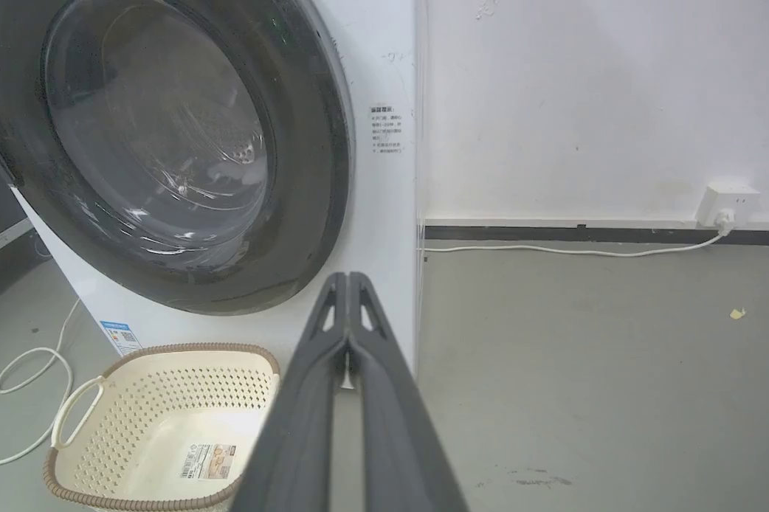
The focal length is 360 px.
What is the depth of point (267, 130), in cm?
36.1
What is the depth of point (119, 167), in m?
0.527
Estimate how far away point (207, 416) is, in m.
0.652
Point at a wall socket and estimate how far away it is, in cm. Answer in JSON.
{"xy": [736, 198], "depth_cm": 76.5}
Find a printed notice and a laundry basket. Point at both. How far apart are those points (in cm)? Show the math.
Printed notice: at (208, 463), depth ≈ 58.4 cm
Laundry basket: at (149, 462), depth ≈ 59.6 cm
Gap across the image ≈ 10.5 cm
Depth gap = 59.6 - 58.4 = 1.2 cm
Total distance = sqrt(gap across the image^2 + depth gap^2) = sqrt(10.5^2 + 1.2^2) = 10.6 cm
